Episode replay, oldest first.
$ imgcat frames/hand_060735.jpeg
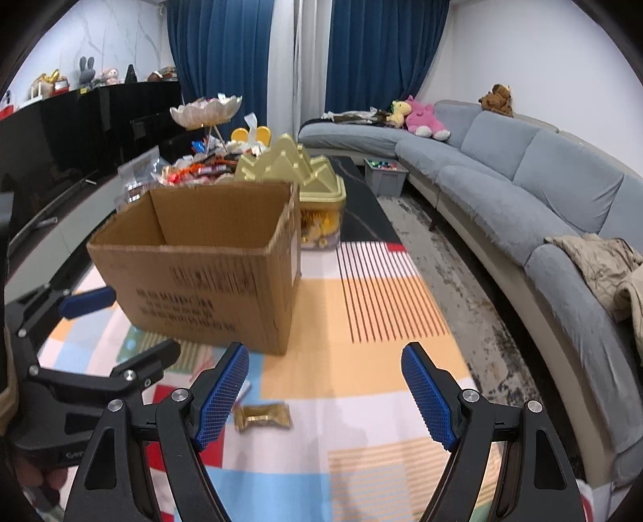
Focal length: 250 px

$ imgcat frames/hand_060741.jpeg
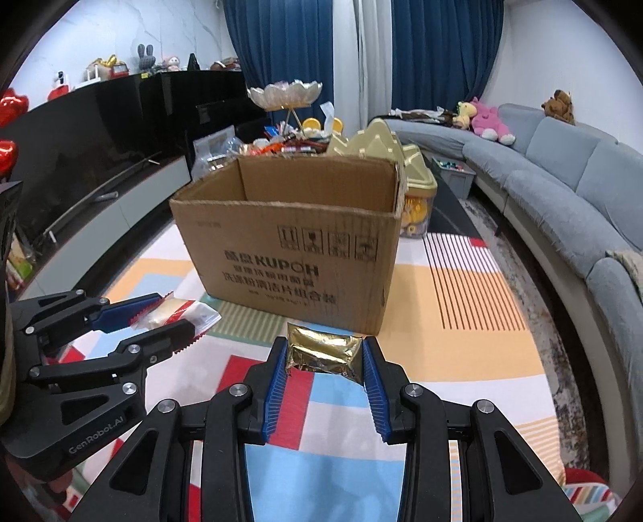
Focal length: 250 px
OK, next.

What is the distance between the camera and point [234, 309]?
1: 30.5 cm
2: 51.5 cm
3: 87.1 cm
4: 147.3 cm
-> 1
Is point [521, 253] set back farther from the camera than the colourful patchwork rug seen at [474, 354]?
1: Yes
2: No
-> 1
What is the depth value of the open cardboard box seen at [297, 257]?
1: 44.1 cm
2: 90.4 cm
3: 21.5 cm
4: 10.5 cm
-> 3
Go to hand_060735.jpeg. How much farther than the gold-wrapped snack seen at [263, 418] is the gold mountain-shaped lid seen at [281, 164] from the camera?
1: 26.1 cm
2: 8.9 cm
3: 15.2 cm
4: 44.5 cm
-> 3
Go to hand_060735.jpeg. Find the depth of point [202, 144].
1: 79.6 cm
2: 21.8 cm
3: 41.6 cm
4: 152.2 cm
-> 1
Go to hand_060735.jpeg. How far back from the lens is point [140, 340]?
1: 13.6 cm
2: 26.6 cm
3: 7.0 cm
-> 2
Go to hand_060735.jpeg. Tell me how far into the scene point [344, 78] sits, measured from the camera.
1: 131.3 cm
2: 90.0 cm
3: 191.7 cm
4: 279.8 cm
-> 3
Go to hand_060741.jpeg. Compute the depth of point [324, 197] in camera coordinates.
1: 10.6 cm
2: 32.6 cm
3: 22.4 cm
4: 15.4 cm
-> 2
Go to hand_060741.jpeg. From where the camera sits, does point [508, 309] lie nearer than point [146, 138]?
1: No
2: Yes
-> 2
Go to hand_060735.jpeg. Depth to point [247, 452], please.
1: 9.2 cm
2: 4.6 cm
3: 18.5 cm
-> 3
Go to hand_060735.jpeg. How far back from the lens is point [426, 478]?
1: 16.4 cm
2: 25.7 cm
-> 1
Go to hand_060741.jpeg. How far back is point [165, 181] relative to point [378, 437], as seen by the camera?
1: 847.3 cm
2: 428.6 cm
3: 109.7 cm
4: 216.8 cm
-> 3
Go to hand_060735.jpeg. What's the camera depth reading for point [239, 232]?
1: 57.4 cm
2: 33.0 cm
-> 2
